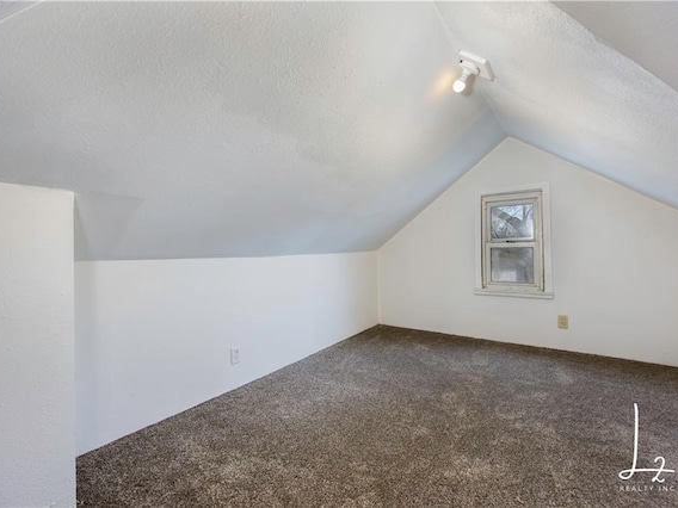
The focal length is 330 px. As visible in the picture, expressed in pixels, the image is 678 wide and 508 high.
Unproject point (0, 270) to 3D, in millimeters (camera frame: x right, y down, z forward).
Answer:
(-1095, 52, 1036)

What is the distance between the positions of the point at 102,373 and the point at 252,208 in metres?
1.10

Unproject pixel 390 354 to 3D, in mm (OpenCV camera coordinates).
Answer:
(453, 888, 2941)

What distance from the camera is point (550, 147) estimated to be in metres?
2.68

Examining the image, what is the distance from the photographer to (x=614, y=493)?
129cm

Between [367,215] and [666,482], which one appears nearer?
[666,482]

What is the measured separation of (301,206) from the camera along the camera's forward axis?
2094 mm

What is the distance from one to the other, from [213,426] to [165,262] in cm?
93

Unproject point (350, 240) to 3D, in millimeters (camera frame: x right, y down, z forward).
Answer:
(103, -132, 3160)

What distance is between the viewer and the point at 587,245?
2.87m

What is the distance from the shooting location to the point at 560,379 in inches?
92.9

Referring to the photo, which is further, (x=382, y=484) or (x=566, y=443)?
(x=566, y=443)

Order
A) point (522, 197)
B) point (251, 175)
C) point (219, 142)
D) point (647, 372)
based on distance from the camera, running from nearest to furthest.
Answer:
point (219, 142), point (251, 175), point (647, 372), point (522, 197)

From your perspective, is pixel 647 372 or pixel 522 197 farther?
pixel 522 197

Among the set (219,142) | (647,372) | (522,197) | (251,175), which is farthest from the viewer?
(522,197)

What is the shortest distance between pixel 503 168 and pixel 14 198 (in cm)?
343

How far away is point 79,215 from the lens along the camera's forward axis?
4.24 ft

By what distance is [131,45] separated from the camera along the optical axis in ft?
2.82

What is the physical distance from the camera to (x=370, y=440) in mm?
1636

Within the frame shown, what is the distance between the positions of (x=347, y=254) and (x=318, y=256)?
504mm

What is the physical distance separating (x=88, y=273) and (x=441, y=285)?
3.05 meters

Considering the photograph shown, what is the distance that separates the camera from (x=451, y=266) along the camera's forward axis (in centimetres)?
349

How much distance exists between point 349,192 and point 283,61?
1.19 m
